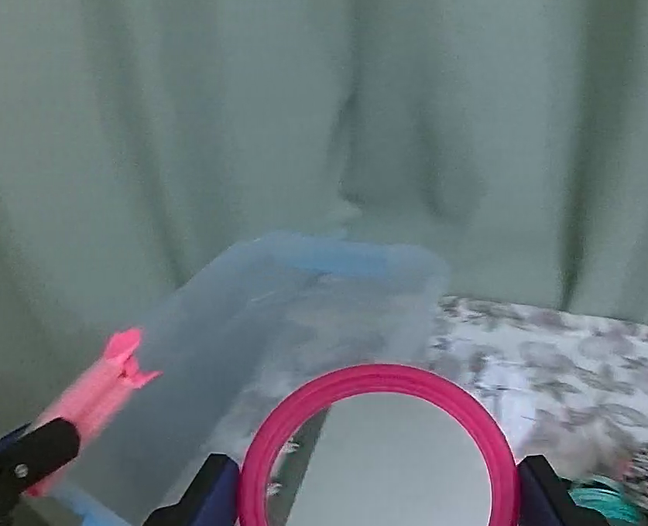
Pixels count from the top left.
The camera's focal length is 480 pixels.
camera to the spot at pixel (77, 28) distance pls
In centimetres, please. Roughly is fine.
Roughly 31 centimetres.
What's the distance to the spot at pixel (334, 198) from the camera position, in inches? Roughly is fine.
Its depth is about 23 inches.
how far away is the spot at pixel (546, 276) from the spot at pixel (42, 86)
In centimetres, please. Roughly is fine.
Estimated: 53 centimetres.
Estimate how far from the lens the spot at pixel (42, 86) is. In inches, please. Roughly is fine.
Looks like 12 inches.
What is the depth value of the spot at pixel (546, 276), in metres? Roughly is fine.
Approximately 0.49 metres.
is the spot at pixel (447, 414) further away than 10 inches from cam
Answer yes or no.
no
